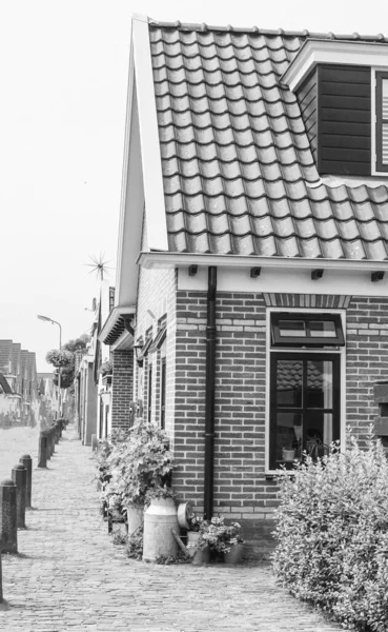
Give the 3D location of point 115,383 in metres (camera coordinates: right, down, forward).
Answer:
(-2.11, 1.81, 25.27)

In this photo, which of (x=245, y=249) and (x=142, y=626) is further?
(x=245, y=249)

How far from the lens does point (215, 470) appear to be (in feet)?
34.1

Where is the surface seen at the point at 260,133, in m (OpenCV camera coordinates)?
(0.83, -2.28, 11.82)

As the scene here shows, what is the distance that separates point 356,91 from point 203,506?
5.42m

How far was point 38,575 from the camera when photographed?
30.0 feet

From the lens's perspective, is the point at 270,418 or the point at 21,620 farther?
the point at 270,418

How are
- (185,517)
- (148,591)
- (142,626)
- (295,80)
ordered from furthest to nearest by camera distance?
(295,80) > (185,517) > (148,591) > (142,626)

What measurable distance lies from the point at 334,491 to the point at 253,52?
7600mm

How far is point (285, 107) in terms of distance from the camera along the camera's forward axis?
12266 millimetres

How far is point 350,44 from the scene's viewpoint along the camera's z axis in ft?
38.0

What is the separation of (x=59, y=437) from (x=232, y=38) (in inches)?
1315

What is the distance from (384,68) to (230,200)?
9.22 feet

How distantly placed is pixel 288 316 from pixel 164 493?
7.90ft

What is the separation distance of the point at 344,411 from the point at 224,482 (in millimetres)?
1580

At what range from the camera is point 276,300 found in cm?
1066

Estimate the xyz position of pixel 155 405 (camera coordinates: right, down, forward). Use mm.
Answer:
(-561, 1281, 13633)

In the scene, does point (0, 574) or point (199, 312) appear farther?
point (199, 312)

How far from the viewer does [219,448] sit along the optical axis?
10.4 meters

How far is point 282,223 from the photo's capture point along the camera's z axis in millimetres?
10711

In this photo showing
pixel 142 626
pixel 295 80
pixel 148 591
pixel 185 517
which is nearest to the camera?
pixel 142 626

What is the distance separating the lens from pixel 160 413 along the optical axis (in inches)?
520

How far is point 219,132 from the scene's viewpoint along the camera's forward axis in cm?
1173
